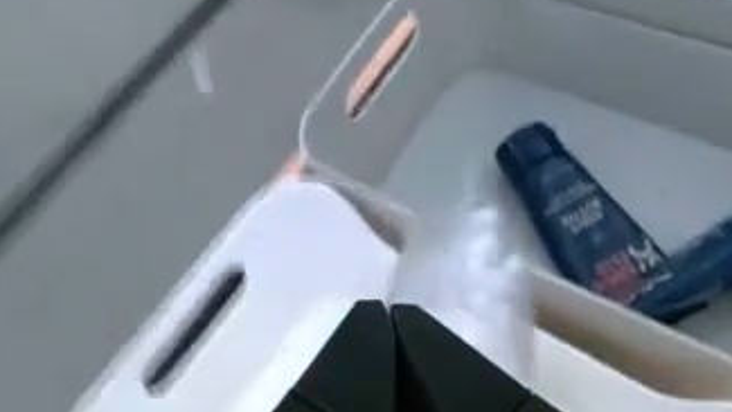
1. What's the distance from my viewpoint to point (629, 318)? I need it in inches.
It's roughly 8.8 inches from the lens.
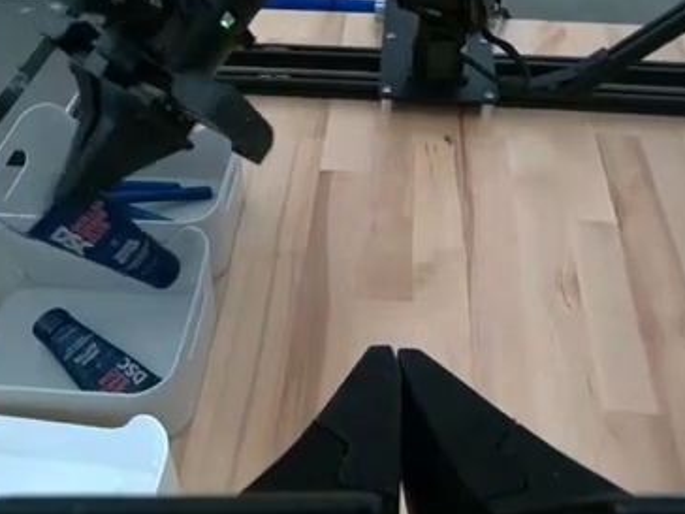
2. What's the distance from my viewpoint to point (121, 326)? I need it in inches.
It's roughly 18.7 inches from the lens.
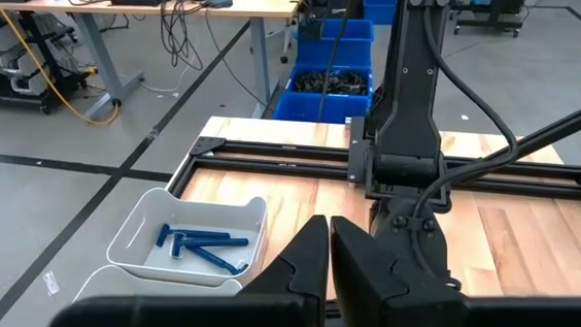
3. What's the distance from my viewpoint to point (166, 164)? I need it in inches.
It's roughly 78.6 inches from the lens.
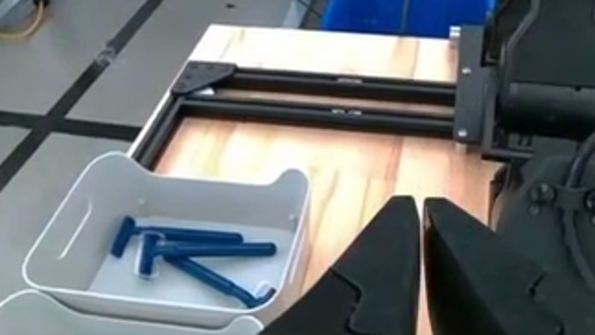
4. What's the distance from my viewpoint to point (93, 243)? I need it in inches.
It's roughly 21.1 inches from the lens.
